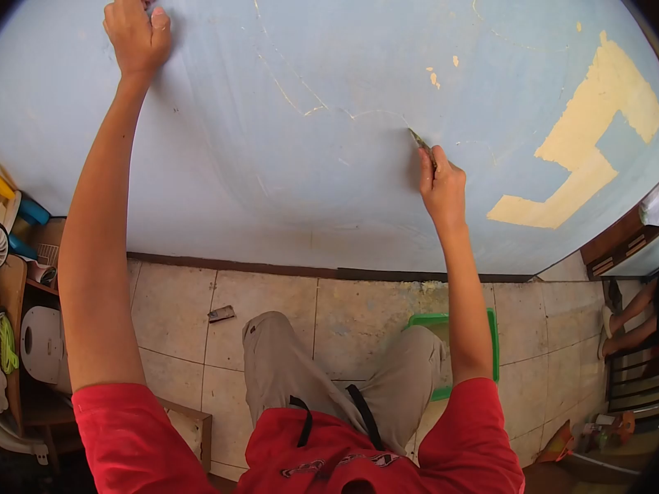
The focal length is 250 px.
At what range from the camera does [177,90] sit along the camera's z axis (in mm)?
267

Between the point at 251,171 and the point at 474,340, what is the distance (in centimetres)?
47.8

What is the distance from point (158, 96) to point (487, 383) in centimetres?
64.9

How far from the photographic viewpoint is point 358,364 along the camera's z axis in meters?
0.837

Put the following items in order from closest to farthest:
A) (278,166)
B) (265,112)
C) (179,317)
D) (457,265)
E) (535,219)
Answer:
(265,112), (457,265), (278,166), (535,219), (179,317)

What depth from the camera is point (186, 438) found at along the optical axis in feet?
2.049

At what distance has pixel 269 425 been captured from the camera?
449mm

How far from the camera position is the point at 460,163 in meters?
0.378

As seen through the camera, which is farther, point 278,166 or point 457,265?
point 278,166

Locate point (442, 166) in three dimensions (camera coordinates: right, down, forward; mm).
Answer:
(155, -110, 308)

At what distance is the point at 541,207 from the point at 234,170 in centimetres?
70.7

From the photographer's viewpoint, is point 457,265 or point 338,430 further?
point 338,430

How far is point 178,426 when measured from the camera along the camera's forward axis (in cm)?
64.0

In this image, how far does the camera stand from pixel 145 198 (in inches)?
20.16

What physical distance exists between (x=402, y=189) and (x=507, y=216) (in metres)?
0.310

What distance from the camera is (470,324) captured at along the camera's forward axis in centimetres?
33.6

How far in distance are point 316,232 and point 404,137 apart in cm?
35.4

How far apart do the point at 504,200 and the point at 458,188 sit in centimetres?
25.4

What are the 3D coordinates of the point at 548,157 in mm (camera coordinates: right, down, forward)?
(417, -170, 322)

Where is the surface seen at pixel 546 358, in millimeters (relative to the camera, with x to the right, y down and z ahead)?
(1141, 578, 857)

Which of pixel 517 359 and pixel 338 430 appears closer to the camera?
pixel 338 430

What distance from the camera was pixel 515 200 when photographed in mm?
461

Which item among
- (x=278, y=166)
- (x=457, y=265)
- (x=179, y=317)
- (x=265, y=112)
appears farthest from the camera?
(x=179, y=317)
